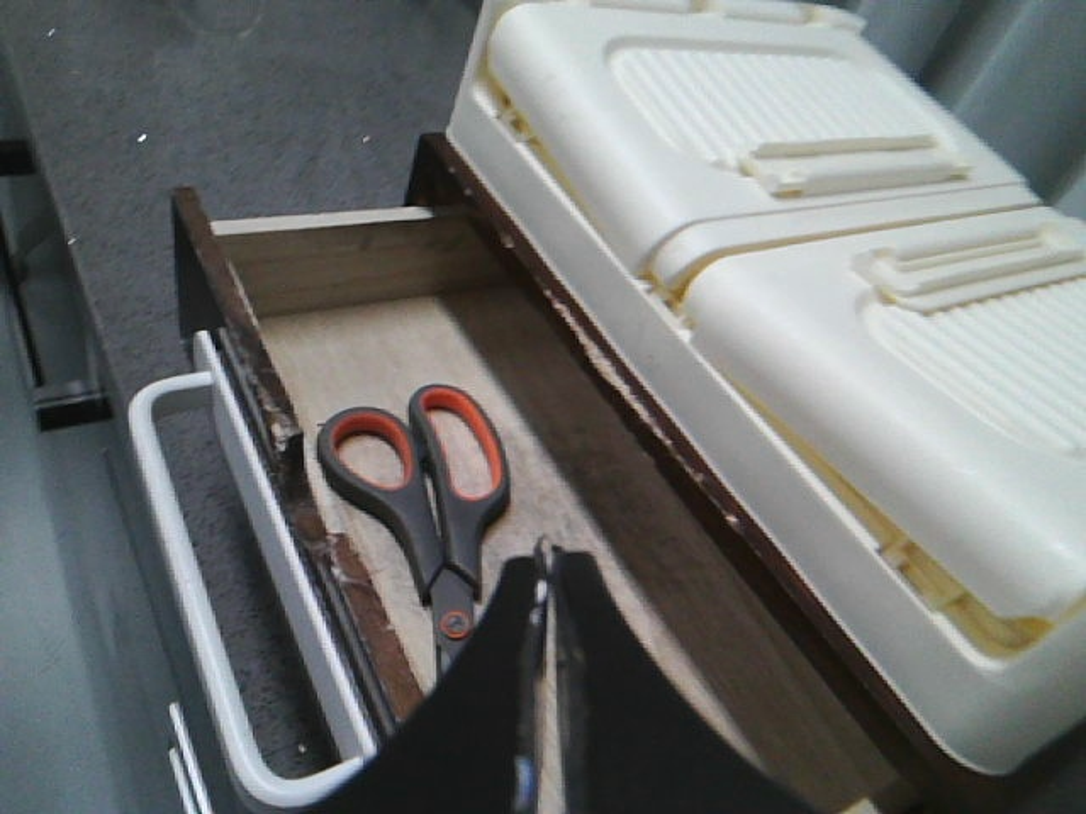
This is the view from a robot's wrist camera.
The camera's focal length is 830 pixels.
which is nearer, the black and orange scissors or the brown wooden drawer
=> The black and orange scissors.
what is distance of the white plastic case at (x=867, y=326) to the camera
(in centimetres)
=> 25.1 cm.
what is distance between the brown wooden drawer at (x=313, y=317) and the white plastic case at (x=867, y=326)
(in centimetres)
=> 25.6 cm.
